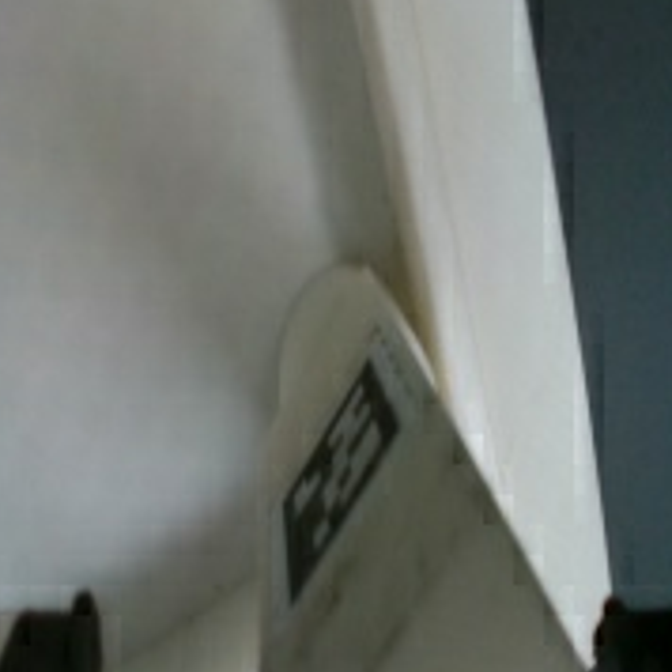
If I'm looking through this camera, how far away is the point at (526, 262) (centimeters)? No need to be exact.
Approximately 12 centimeters.

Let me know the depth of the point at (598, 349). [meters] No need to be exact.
Approximately 0.16 meters.

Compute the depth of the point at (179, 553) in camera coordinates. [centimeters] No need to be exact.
Approximately 15 centimeters.

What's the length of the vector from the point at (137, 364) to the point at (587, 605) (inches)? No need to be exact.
Approximately 4 inches.

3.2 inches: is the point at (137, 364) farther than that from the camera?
Yes.

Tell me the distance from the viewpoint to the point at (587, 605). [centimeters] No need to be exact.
Approximately 13 centimeters.

